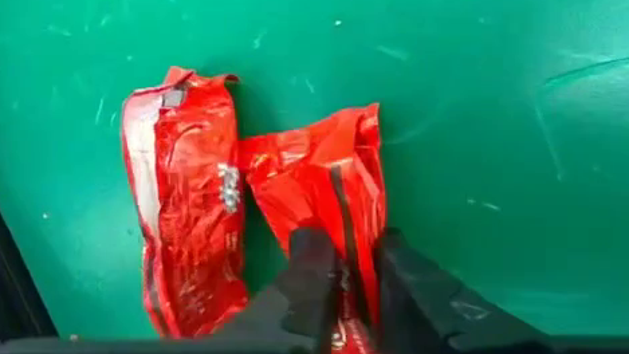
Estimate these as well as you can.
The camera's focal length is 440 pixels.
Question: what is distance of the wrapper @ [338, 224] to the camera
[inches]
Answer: 3.7 inches

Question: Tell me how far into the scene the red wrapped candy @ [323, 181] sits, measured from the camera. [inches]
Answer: 3.7 inches

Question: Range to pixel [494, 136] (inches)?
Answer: 4.0 inches

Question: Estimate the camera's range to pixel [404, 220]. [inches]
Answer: 4.4 inches

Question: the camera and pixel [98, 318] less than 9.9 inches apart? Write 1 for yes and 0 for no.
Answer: 1

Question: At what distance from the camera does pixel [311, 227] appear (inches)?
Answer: 4.0 inches

